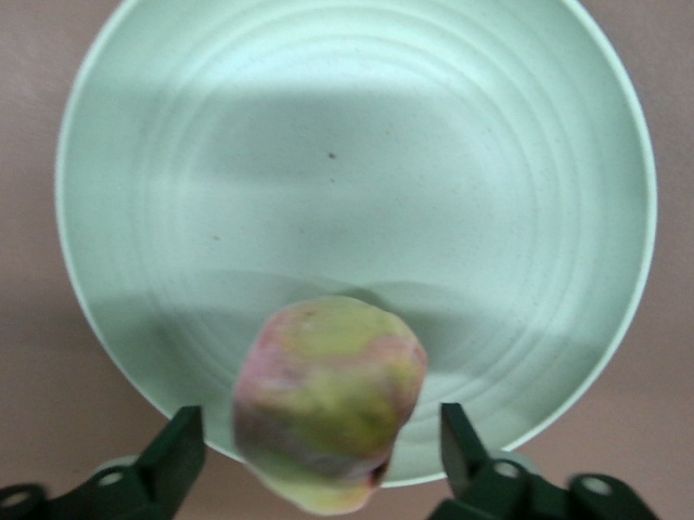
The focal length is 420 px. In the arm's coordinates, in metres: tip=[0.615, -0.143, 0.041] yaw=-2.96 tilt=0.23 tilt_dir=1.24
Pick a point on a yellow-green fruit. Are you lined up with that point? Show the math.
Yellow-green fruit: pixel (326, 390)
Going straight down, the gripper lands at: (321, 414)
Offset right in the picture ≈ 0.007 m
Offset up in the picture ≈ 0.031 m
Picture right, in the arm's axes = (cos(yaw), sin(yaw)) = (cos(-2.96), sin(-2.96)) = (-0.984, -0.181)
Picture up, in the arm's axes = (-sin(yaw), cos(yaw)) = (0.181, -0.984)
Move = offset right × picture right + offset up × picture up = 0.007 × (-0.984, -0.181) + 0.031 × (0.181, -0.984) = (-0.001, -0.032) m
Target = tip + move = (0.615, -0.143) + (-0.001, -0.032) = (0.614, -0.175) m
Length of the move = √((-0.001)² + (-0.032)²) = 0.032 m
Lined up (within 0.02 m)? 0.032 ≥ 0.02, so no
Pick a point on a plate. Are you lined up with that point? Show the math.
Plate: pixel (437, 161)
Going straight down, the gripper lands at: (321, 414)
Offset right in the picture ≈ 0.043 m
Offset up in the picture ≈ 0.094 m
Picture right, in the arm's axes = (cos(yaw), sin(yaw)) = (cos(-2.96), sin(-2.96)) = (-0.984, -0.181)
Picture up, in the arm's axes = (-sin(yaw), cos(yaw)) = (0.181, -0.984)
Move = offset right × picture right + offset up × picture up = 0.043 × (-0.984, -0.181) + 0.094 × (0.181, -0.984) = (-0.025, -0.100) m
Target = tip + move = (0.615, -0.143) + (-0.025, -0.100) = (0.590, -0.243) m
Length of the move = √((-0.025)² + (-0.100)²) = 0.103 m
Lined up (within 0.02 m)? 0.103 ≥ 0.02, so no
